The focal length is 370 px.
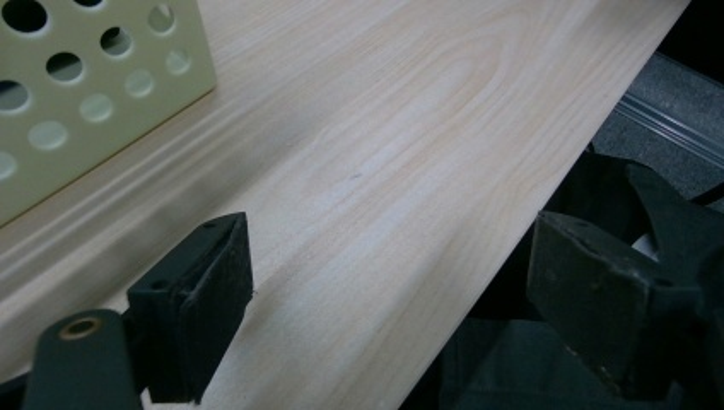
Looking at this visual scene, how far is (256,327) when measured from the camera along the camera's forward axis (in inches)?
4.28

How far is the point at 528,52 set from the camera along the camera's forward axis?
179 millimetres

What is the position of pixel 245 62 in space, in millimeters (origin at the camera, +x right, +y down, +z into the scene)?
(-50, -62, 159)

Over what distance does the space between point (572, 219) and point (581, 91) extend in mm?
113

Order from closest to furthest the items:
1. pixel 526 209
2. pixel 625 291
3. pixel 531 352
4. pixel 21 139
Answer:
pixel 625 291, pixel 21 139, pixel 526 209, pixel 531 352

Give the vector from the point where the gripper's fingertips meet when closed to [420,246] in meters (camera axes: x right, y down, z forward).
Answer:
(0.010, 0.007, 0.012)

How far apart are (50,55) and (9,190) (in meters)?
0.044

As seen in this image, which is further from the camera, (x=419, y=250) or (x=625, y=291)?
(x=419, y=250)

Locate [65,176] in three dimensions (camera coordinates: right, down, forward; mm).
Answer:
(-97, -9, 120)

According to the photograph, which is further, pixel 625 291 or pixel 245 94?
pixel 245 94

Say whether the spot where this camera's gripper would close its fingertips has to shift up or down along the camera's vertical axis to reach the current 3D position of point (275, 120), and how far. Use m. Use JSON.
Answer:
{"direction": "up", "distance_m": 0.041}

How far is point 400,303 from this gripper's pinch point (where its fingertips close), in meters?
0.023

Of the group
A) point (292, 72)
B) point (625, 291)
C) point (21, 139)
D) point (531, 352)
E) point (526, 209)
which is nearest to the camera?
point (625, 291)

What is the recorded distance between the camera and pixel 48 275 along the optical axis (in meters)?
0.110

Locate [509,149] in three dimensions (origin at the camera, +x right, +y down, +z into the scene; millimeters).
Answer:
(60, -23, 150)

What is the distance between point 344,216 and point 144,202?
0.221ft

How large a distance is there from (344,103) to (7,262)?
0.403 feet

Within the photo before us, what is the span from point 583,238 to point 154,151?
0.448 feet

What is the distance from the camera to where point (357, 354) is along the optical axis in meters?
0.108

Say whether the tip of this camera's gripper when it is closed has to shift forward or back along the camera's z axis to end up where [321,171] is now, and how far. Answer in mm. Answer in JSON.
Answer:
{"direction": "forward", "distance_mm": 22}

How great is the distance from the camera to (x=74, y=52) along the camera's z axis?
0.099 metres

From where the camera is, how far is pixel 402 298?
0.117m

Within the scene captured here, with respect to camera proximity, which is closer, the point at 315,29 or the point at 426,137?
the point at 426,137

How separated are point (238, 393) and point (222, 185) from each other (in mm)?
67

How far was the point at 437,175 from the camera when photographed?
0.140 m

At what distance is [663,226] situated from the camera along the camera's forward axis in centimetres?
22.0

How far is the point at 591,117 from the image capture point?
16.3 cm
